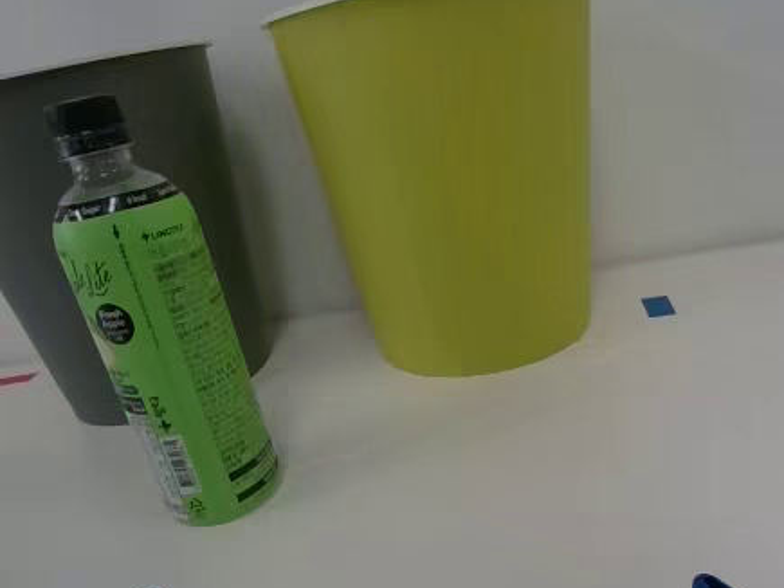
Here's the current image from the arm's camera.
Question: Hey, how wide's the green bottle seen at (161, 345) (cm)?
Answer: 6.4 centimetres

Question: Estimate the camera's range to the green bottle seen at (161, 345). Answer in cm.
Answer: 32.2 centimetres

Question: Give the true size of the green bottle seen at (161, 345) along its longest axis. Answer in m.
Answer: 0.207 metres

